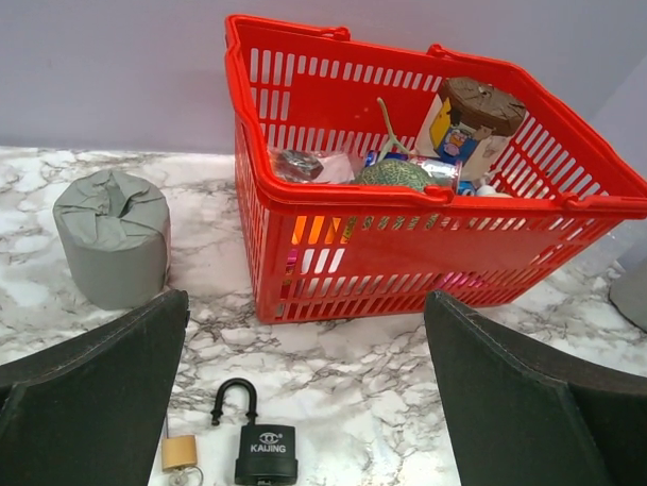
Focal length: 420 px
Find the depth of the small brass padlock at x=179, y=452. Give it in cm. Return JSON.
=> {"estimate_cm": 37.1}
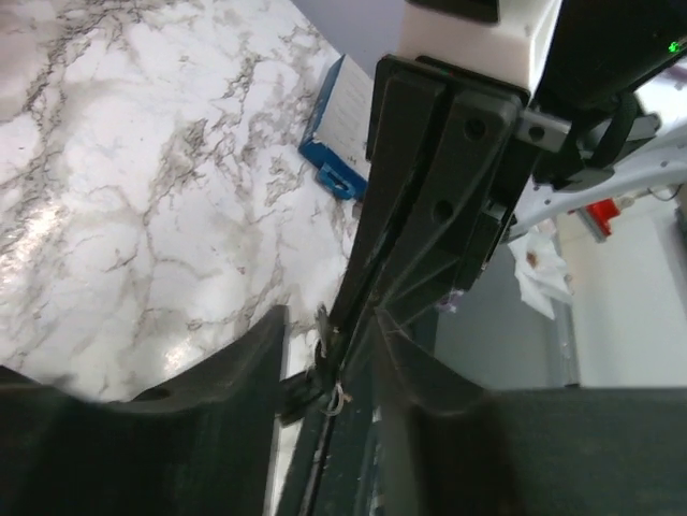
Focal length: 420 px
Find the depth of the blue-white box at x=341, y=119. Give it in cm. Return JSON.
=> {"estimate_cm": 51.2}
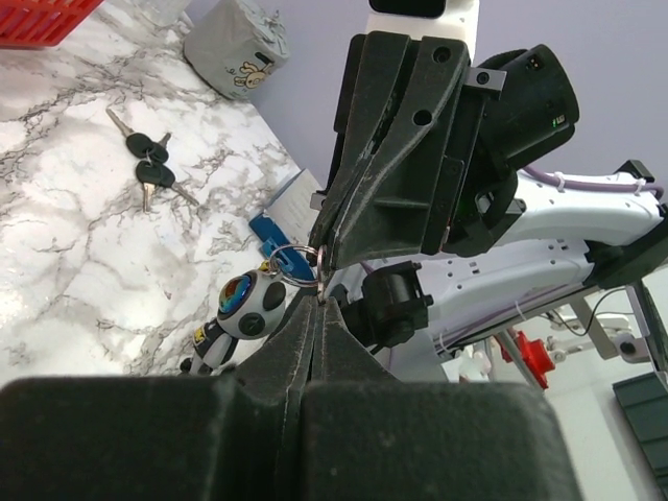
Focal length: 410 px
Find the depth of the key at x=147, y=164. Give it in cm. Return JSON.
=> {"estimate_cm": 43.3}
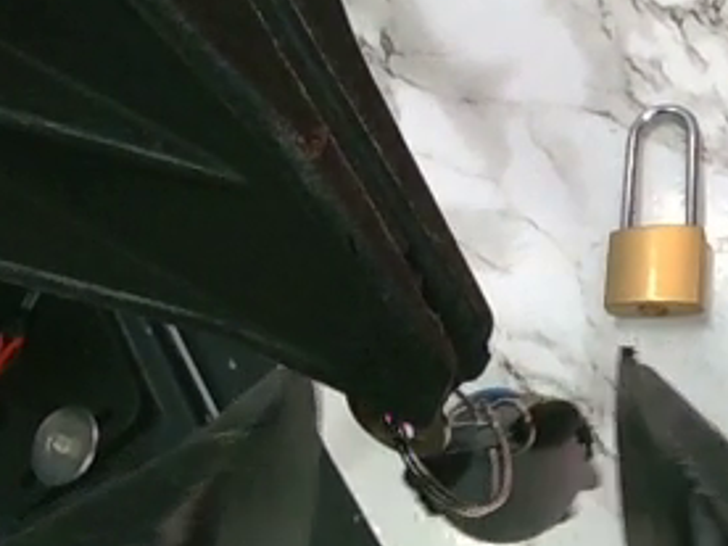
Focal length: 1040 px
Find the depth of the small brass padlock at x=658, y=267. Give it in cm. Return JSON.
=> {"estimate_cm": 30.5}
